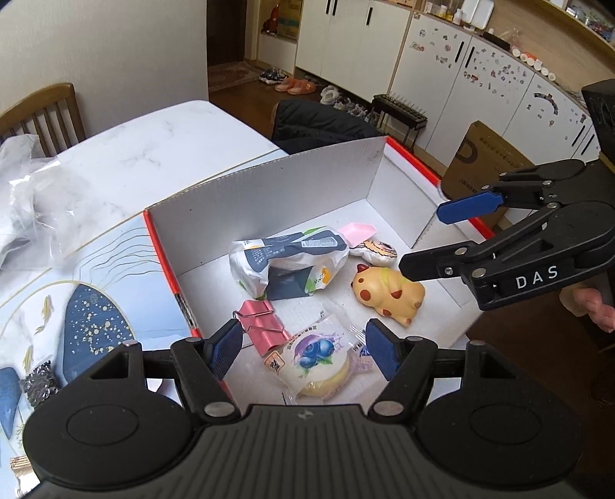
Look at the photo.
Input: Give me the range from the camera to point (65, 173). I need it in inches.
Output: about 14.6 in
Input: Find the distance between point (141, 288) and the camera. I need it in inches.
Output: about 11.1 in
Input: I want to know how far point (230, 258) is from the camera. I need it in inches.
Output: about 10.8 in
